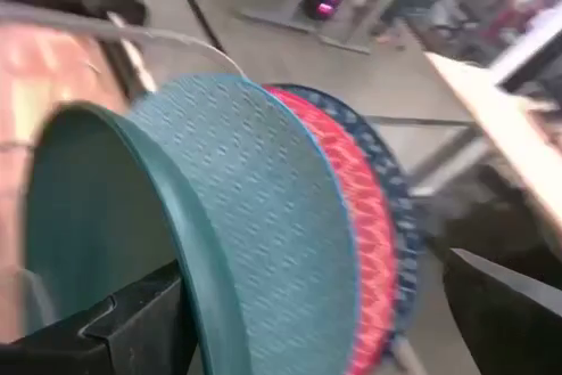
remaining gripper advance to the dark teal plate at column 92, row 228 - 2.3 in
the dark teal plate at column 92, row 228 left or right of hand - Left
